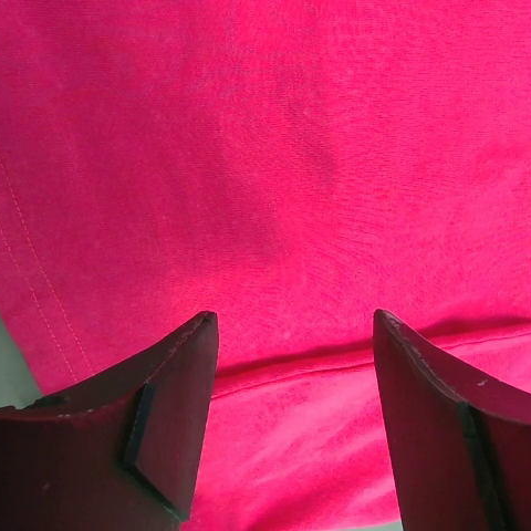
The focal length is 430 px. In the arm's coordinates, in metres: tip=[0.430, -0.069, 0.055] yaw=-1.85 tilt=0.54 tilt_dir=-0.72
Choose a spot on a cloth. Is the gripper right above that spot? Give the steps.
Cloth: at (287, 166)
Where the gripper would land: (275, 284)
Offset right in the picture ≈ 0.005 m
Offset up in the picture ≈ 0.048 m
Picture right, in the arm's axes = (cos(yaw), sin(yaw)) = (cos(-1.85), sin(-1.85)) = (-0.276, -0.961)
Picture up, in the arm's axes = (-sin(yaw), cos(yaw)) = (0.961, -0.276)
Move = offset right × picture right + offset up × picture up = 0.005 × (-0.276, -0.961) + 0.048 × (0.961, -0.276) = (0.045, -0.018) m
New position = tip + move = (0.430, -0.069) + (0.045, -0.018) = (0.475, -0.087) m
Distance to move = √(0.045² + (-0.018)²) = 0.048 m
Lined up (within 0.02 m)? 0.048 ≥ 0.02, so no
